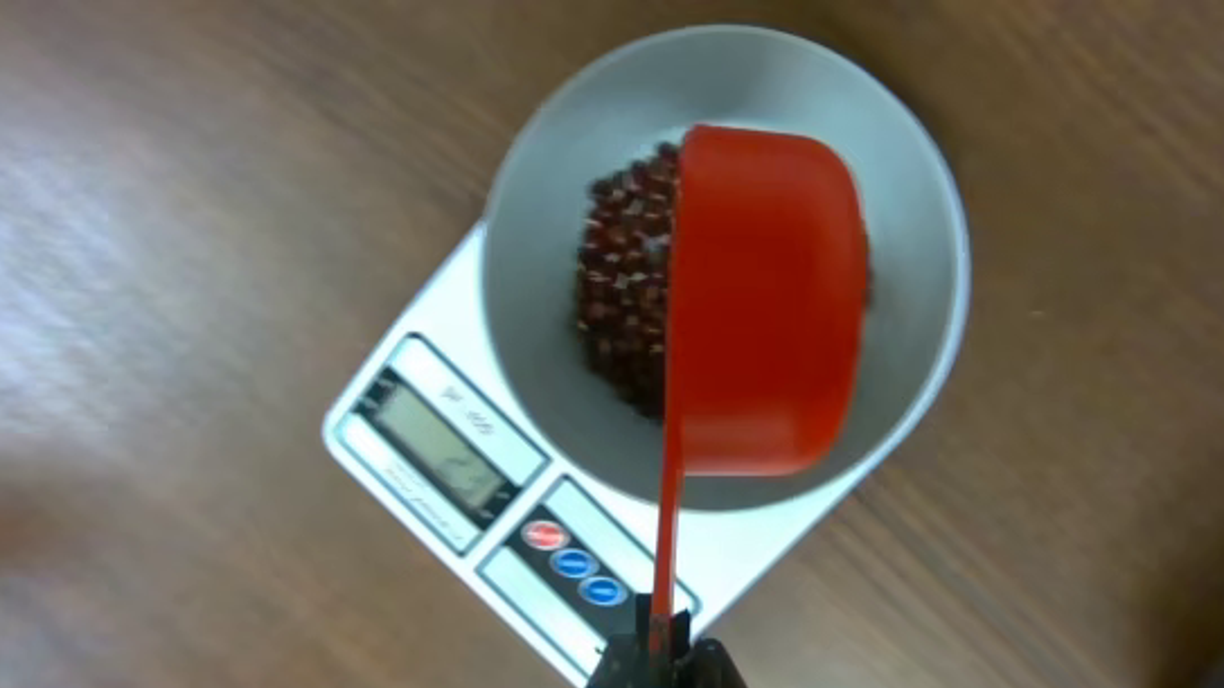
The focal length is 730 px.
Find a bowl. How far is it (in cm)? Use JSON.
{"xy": [713, 75], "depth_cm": 18.9}
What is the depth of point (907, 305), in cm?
19.9
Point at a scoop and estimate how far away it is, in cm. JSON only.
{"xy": [767, 244], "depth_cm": 9.9}
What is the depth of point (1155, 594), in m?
0.261
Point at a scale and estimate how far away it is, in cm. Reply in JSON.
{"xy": [542, 537], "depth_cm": 26.5}
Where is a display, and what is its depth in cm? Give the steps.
Pixel: (406, 418)
Endpoints: (388, 399), (490, 498)
Size in pixels = sqrt((490 - 388)**2 + (498 - 399)**2) = 142 px
Real size ~ 5.2 cm
Depth = focal length * real size / size in pixels = 730 * 5.2 / 142 = 26.7 cm
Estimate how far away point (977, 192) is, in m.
0.253
